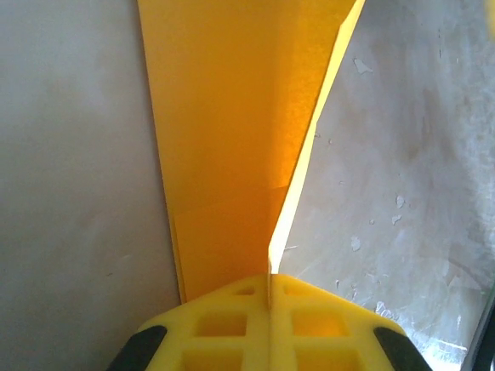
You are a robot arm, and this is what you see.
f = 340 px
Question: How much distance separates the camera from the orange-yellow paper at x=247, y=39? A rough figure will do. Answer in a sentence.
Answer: I'd say 10 cm.

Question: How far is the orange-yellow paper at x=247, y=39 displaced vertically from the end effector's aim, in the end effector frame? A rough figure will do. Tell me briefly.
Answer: 6 cm up in the wrist view.

